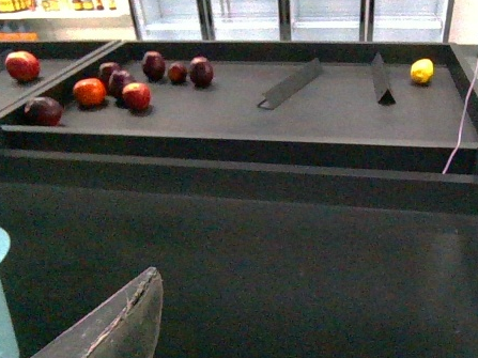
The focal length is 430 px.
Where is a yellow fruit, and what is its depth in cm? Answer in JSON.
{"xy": [423, 67], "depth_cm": 130.0}
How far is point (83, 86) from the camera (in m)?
1.210
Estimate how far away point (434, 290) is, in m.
0.636
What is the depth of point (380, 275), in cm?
66.3
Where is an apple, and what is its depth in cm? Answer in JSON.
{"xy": [21, 65], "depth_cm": 139.8}
